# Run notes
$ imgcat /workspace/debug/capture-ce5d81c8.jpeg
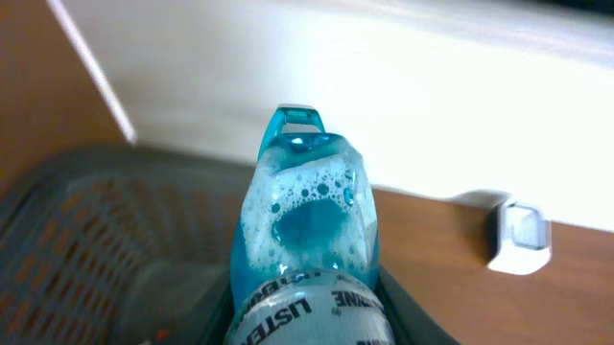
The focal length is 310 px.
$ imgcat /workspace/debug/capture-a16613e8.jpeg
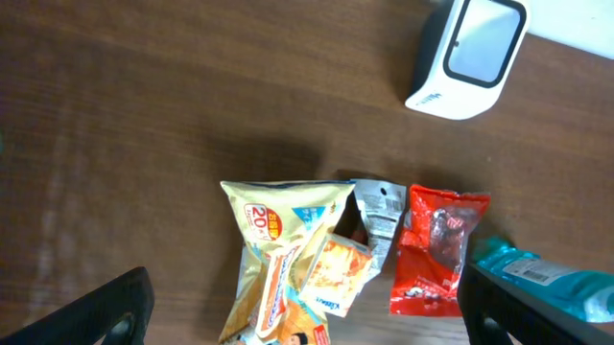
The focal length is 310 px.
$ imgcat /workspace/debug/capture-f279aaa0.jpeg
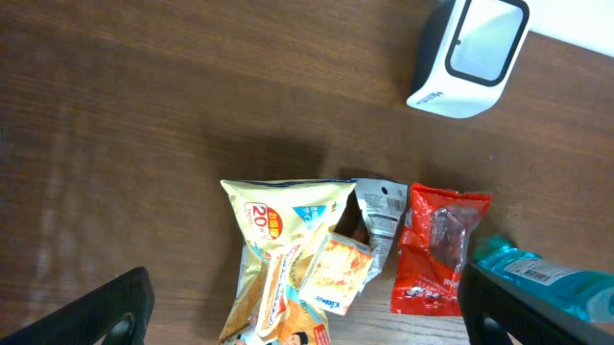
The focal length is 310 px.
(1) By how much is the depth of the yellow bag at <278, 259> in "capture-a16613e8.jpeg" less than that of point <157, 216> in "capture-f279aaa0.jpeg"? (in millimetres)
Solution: 50
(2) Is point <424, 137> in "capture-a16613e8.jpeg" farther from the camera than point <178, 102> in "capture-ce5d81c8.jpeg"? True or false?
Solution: False
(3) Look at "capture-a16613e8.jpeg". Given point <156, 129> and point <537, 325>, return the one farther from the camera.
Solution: point <156, 129>
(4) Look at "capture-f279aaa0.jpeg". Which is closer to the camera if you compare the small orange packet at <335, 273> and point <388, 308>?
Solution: small orange packet at <335, 273>
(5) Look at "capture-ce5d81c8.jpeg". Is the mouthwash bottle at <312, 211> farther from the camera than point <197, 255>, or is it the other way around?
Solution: point <197, 255>
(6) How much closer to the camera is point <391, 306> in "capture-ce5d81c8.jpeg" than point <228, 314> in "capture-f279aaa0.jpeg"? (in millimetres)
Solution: 267
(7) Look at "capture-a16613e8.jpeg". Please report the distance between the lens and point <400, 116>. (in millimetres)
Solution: 386
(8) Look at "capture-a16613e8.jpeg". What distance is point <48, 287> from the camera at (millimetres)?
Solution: 306
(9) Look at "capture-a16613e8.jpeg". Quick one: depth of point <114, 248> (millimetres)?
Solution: 318
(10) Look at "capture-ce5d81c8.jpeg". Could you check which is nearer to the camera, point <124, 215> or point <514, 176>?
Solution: point <124, 215>
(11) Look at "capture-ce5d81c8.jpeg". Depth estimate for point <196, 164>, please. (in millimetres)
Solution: 332
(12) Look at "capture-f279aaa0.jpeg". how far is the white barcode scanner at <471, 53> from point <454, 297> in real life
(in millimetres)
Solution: 269
